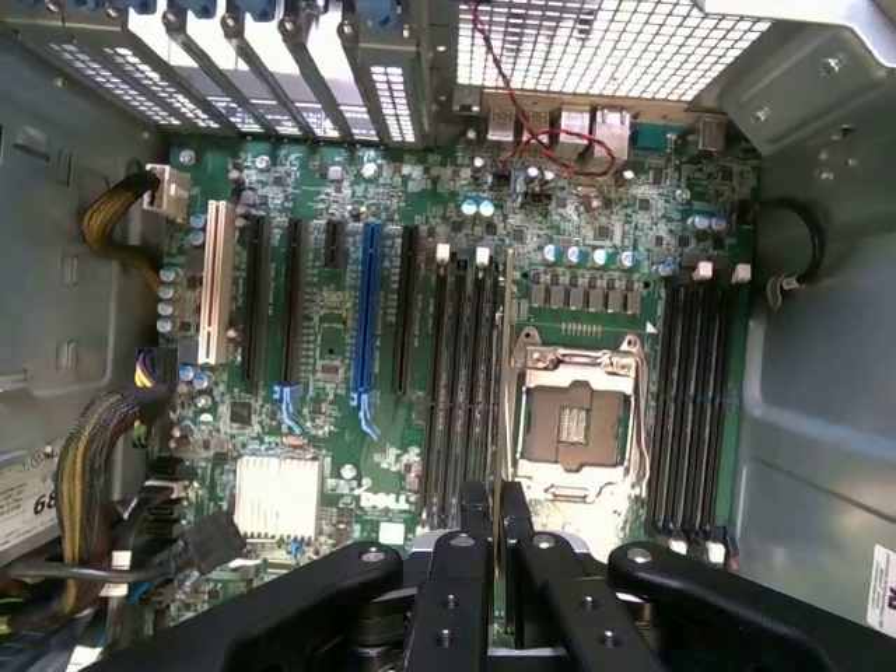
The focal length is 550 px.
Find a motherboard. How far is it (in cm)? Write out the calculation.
Position in the image: (396, 328)
Edge pixels: (177, 378), (741, 361)
Span in the image = √((741 − 177)² + (378 − 361)²) = 564 px
Actual span ≈ 30.5 cm
Depth = focal length × actual span ÷ span in the image = 550 × 30.5 ÷ 564 = 29.7 cm
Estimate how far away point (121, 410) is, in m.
0.227
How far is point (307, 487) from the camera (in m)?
0.295
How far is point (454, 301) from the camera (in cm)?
29.6
